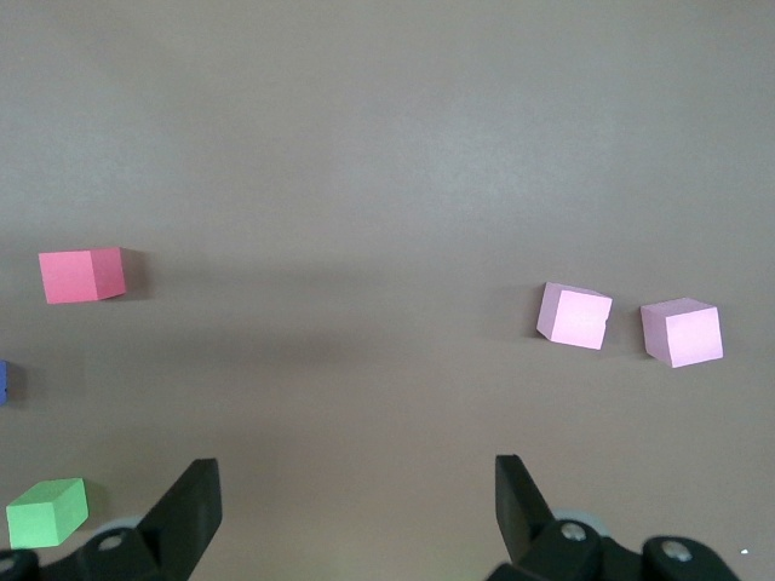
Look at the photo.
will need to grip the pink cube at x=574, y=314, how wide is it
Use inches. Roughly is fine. The pink cube at x=574, y=314: about 3in.
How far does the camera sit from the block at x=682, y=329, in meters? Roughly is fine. It's about 0.53m away.
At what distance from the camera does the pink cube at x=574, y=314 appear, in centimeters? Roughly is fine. Estimated at 54cm.
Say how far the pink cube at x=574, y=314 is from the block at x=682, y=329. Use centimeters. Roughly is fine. Around 13cm, point to point.
